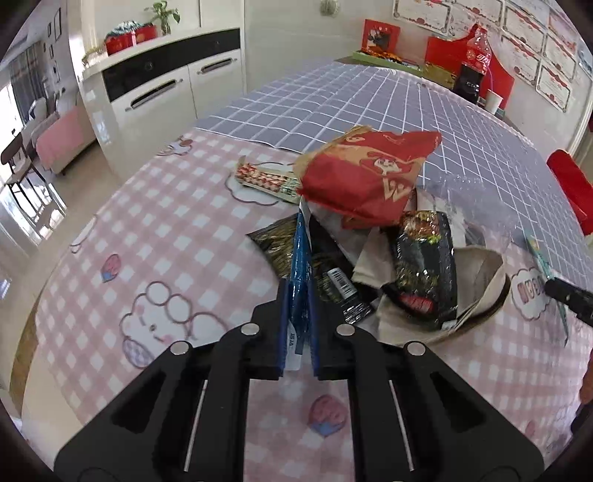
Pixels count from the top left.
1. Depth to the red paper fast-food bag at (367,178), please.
Estimated at 12.9 cm.
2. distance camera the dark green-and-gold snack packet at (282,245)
15.2 cm from the camera.
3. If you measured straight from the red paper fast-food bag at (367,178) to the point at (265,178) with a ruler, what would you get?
Roughly 9.2 cm in a straight line.
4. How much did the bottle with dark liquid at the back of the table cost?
Can't tell from the photo.
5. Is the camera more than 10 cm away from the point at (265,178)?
Yes
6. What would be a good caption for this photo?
Robot gripper over snack wrappers on a table
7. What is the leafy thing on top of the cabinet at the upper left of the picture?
It is a small green plant.
